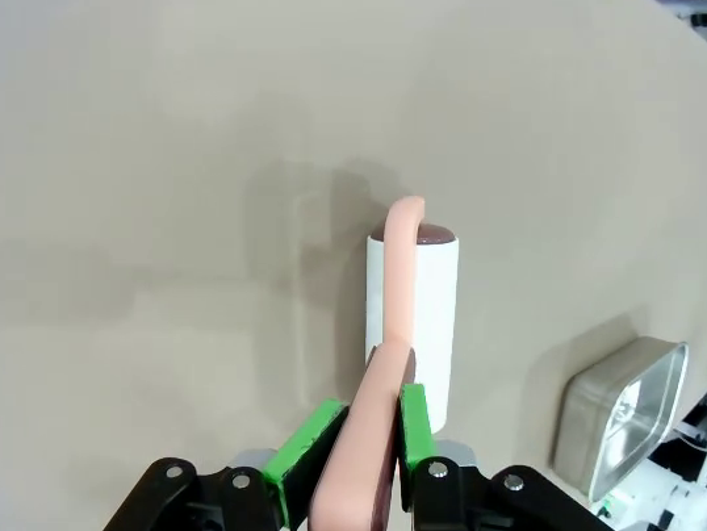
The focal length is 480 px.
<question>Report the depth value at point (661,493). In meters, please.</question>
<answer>0.691 m</answer>
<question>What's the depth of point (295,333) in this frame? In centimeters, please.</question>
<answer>22.9 cm</answer>
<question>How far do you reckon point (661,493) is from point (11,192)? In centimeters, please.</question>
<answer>100.2 cm</answer>
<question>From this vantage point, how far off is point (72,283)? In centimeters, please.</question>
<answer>17.0 cm</answer>
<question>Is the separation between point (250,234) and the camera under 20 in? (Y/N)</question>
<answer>Y</answer>
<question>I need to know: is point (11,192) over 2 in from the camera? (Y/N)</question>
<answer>Y</answer>
